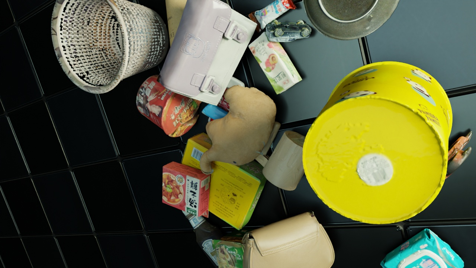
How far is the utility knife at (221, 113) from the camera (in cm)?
80.0
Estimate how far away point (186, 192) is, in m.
0.816
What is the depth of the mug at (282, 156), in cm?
75.2
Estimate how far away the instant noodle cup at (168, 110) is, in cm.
82.8
